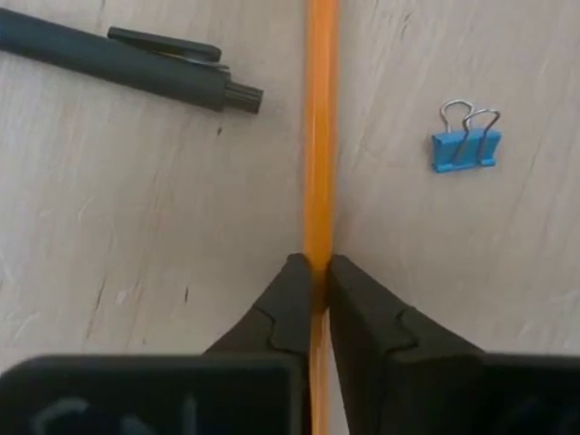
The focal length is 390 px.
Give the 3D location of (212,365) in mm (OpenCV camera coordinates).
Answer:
(-7, 13, 34)

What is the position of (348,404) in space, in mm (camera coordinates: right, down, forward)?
(10, 33, 69)

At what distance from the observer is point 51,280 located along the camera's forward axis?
8.9cm

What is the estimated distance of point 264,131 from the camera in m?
0.08

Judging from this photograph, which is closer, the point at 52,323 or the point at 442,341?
the point at 442,341

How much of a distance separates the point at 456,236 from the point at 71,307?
9.1 centimetres

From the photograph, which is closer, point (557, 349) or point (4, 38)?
point (4, 38)

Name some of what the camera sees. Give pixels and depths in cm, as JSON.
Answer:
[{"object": "black pen", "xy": [68, 50], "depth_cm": 7.8}, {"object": "blue binder clip", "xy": [465, 149], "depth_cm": 8.6}, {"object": "orange pencil", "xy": [319, 134], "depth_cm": 8.3}]

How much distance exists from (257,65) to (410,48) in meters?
0.03

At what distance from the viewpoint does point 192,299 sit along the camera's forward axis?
91 millimetres

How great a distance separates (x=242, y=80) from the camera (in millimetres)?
82

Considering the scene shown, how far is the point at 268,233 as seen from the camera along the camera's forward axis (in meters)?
0.09

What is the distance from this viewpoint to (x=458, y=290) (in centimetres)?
9.4

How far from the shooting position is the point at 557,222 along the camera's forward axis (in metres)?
0.09

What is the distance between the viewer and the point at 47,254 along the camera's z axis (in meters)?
0.09

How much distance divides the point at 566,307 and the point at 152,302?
0.10 meters

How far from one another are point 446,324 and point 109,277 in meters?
0.08
